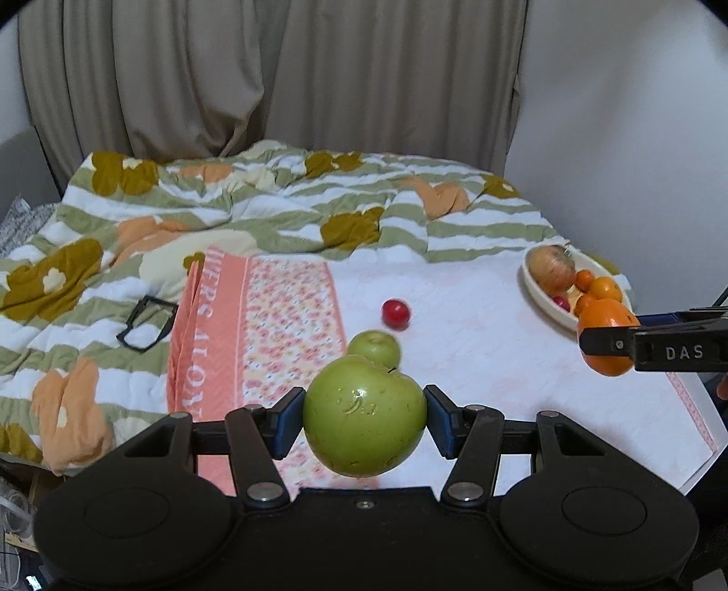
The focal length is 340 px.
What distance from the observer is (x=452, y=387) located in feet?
1.083

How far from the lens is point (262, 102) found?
43.76 inches

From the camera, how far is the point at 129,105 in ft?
2.848

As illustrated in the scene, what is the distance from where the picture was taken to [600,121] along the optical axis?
797mm

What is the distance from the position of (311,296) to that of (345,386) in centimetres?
29.1

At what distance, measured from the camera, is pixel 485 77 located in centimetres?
117.4

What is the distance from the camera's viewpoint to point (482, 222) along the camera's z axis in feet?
3.165

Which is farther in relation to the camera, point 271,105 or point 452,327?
point 271,105

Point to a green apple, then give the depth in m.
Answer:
[364,416], 0.118 m

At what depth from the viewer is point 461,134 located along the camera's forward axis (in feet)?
4.634

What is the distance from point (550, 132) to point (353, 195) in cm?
85.8

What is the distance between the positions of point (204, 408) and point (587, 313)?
0.331m

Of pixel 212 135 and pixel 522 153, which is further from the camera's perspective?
pixel 522 153

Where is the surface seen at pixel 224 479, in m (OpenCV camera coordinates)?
(-0.116, 0.135, 0.241)

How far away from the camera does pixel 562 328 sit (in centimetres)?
40.5

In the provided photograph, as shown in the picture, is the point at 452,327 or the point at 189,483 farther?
the point at 452,327

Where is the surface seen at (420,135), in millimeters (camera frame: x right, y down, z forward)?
(252, -834, 1386)
